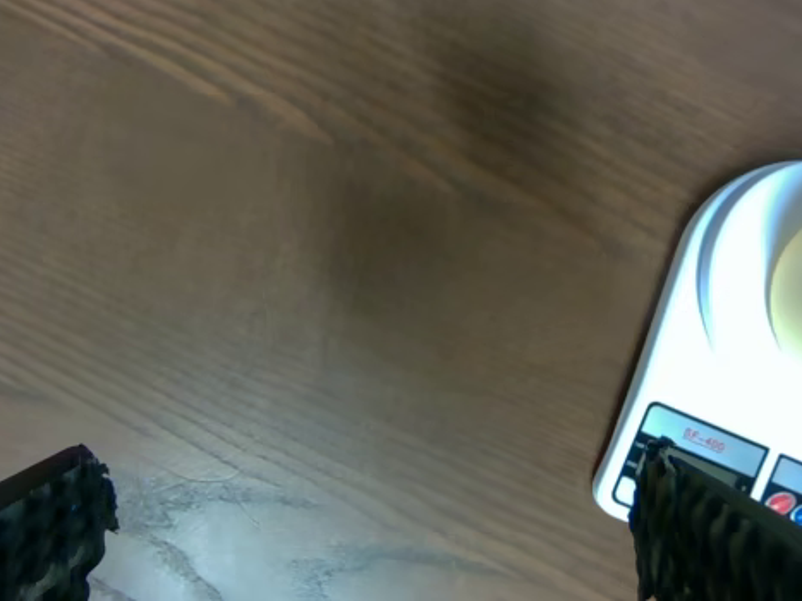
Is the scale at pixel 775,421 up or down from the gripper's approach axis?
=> down
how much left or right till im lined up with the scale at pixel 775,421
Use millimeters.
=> 205 millimeters to the right
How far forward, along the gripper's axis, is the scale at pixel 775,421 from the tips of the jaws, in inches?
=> 6.1 inches
